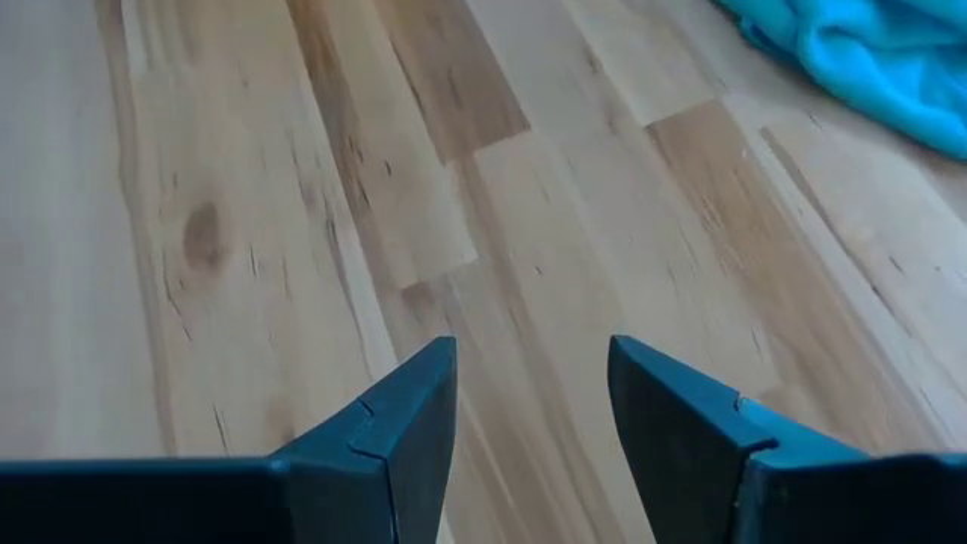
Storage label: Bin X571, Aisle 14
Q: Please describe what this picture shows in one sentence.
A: Two dark gripper fingers extend over a wooden surface of light and brown planks, with a bright blue cloth in the upper right corner.
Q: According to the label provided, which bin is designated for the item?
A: Bin X571
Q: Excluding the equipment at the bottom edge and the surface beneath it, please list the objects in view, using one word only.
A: Cloth
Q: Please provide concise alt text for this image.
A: A dark two-fingered gripper above a wood-plank surface with a blue cloth at the corner.
Q: Relative to where the hand is now, is the loose teal towel located at (x=886, y=61) left or right?
A: Right for the loose teal towel located at (x=886, y=61).
Q: Measured only along the gripper's pointing direction, how far away from the fingertips is the loose teal towel located at (x=886, y=61)?
A: Looks like 13.1 centimeters.
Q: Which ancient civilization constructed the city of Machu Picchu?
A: Machu Picchu was constructed by the Inca civilization in the fifteenth century.
